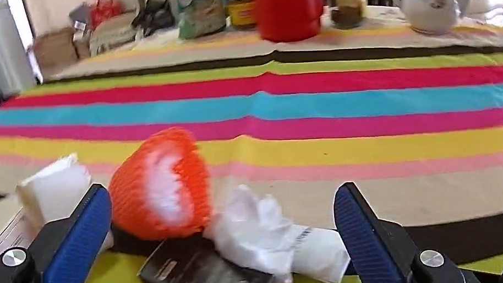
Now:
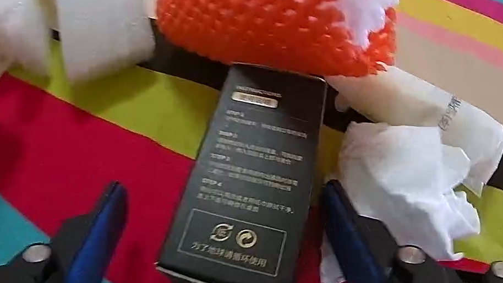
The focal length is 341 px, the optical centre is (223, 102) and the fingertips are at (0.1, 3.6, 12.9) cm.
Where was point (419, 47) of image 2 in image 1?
[298, 191]
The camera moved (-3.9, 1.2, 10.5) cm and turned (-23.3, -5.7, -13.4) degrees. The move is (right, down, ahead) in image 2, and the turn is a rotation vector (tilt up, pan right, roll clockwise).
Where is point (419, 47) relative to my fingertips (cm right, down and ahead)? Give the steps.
In image 1: (298, 191)
Lens distortion: too large to triangulate
Depth by eye ≈ 19.6 cm
Right of the camera ≈ 13.0 cm
Down from the camera ≈ -3.7 cm
From the fingertips = (right, down, depth) - fingertips = (13.0, -3.7, 19.6) - (0.1, 3.6, 12.9) = (12.9, -7.3, 6.7) cm
Is that point where the fingertips would close? no
